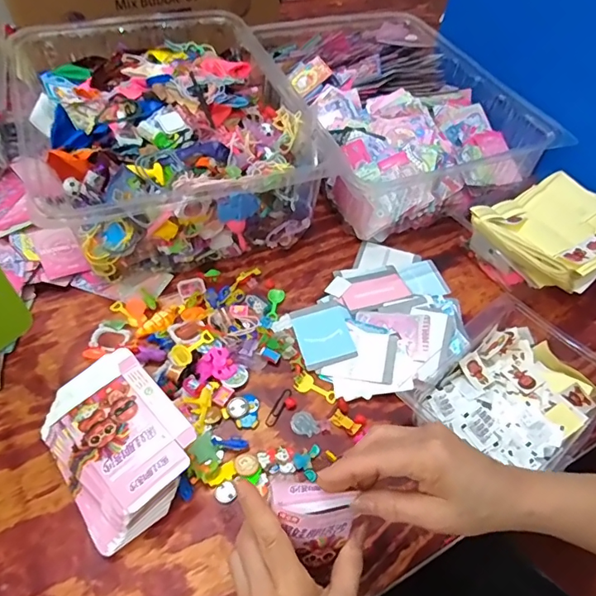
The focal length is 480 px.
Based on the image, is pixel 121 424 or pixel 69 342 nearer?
pixel 121 424

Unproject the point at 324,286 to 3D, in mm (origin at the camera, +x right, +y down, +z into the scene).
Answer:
(36, -15, 639)

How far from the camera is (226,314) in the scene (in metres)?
0.583

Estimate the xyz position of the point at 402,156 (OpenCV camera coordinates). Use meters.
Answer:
(0.148, -0.199, 0.676)

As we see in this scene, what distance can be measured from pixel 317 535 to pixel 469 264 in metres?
0.453

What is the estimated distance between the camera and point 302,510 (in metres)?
0.341

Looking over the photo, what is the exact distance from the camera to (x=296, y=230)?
2.166 ft

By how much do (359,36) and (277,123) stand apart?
1.106 feet

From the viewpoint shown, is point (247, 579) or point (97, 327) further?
point (97, 327)

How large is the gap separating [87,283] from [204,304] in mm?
155

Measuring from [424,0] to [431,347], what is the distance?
1.163 m

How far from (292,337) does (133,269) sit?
0.221 meters

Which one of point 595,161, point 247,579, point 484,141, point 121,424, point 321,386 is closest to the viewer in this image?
point 247,579

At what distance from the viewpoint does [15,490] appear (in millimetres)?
464

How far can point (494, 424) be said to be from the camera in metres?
0.500

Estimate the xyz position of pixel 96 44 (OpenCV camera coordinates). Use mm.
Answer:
(-310, -390, 763)

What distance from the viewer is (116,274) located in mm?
605

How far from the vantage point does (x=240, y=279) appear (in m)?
0.631

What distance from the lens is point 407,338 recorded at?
56.2cm

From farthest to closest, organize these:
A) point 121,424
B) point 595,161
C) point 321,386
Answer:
point 595,161 > point 321,386 > point 121,424

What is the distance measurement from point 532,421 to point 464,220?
283 millimetres

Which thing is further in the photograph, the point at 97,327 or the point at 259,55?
the point at 259,55

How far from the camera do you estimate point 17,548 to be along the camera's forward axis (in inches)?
17.13
